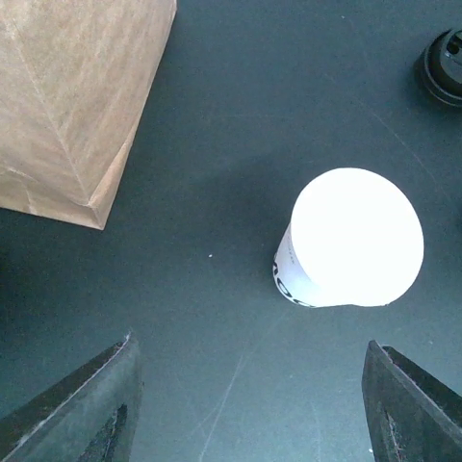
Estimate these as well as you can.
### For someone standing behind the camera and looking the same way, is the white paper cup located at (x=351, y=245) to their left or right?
right

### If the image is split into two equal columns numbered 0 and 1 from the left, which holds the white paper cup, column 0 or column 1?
column 1

